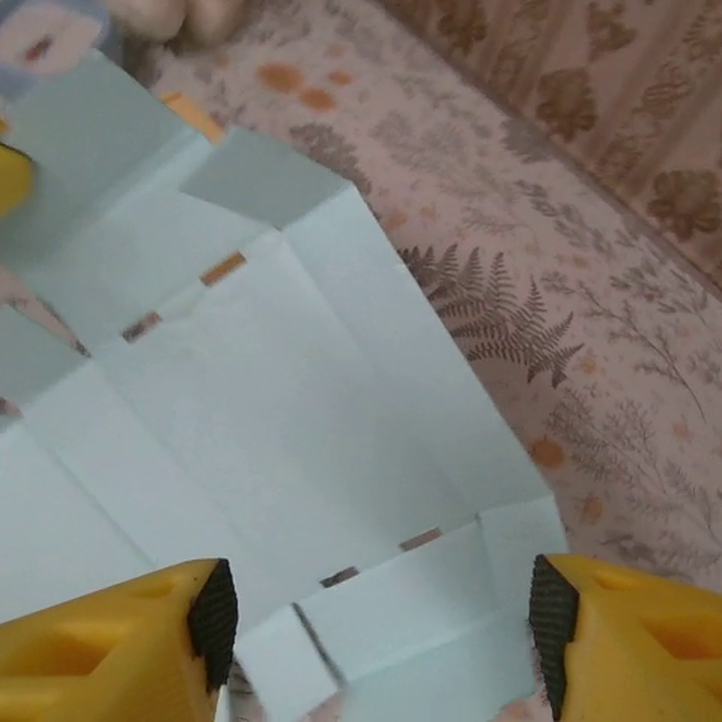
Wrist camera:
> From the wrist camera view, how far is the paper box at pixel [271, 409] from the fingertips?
16.0 cm.
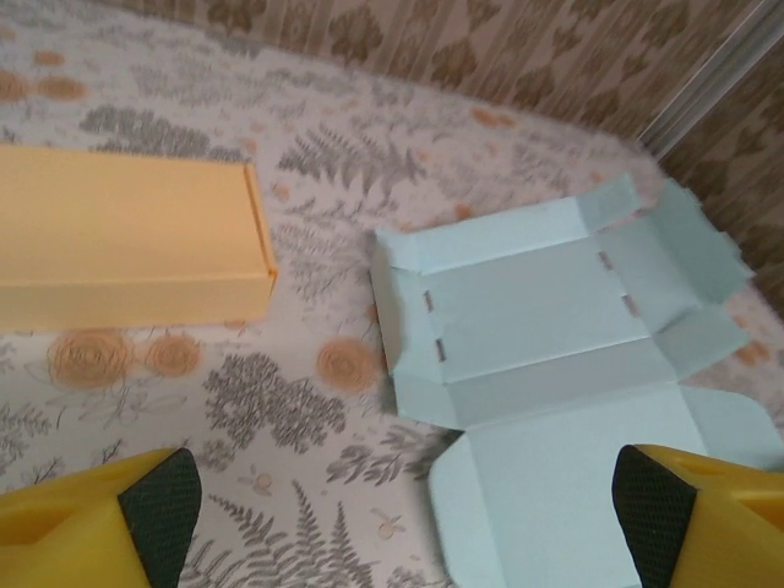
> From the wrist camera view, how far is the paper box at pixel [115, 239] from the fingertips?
23.6 cm.
